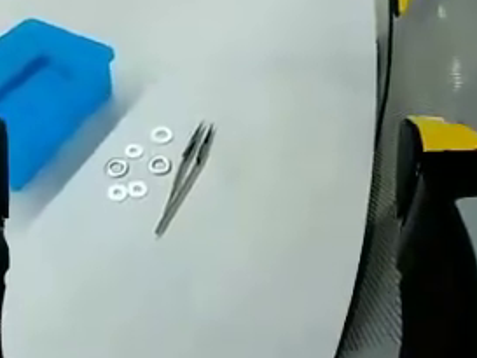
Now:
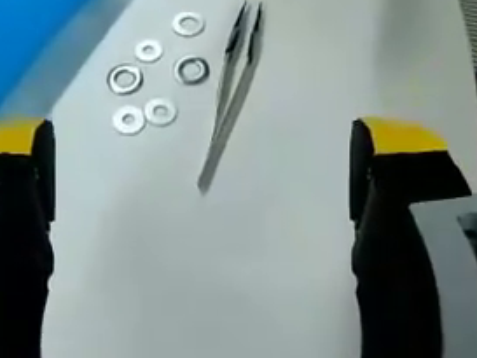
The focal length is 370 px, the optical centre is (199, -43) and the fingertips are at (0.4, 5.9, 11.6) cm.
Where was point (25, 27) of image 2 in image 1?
[53, 130]
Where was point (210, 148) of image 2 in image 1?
[165, 211]
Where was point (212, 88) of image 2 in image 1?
[171, 178]
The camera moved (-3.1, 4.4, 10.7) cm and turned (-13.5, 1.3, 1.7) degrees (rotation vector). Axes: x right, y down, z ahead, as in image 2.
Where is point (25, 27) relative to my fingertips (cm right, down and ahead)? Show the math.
Match in image 1: (53, 130)
Lens distortion: too large to triangulate
Estimated depth ≈ 18.0 cm
Right of the camera ≈ -9.4 cm
Down from the camera ≈ 3.8 cm
From the fingertips = (right, down, depth) - fingertips = (-9.4, 3.8, 18.0) - (0.4, 5.9, 11.6) = (-9.8, -2.1, 6.4) cm
If I closed now, would that point be between the fingertips? no
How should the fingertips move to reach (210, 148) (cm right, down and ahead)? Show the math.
Match in image 1: (165, 211)
Lens distortion: too large to triangulate
Estimated depth ≈ 15.6 cm
Right of the camera ≈ 0.5 cm
Down from the camera ≈ 9.0 cm
From the fingertips = (right, down, depth) - fingertips = (0.5, 9.0, 15.6) - (0.4, 5.9, 11.6) = (0.1, 3.1, 4.0) cm
If I closed now, would that point be between the fingertips? no
